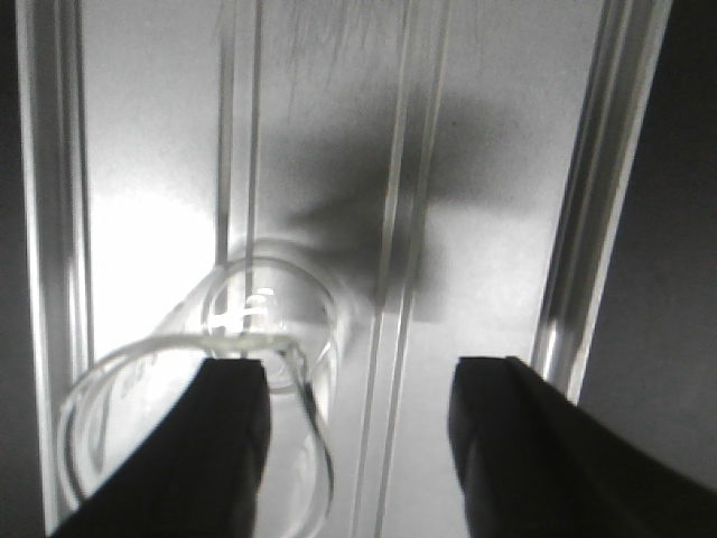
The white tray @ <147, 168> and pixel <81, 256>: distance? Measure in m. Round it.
Approximately 0.03 m
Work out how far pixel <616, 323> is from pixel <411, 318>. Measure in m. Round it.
Approximately 0.06 m
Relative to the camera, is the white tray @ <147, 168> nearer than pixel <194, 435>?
No
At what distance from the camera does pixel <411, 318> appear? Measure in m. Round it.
Approximately 0.15 m
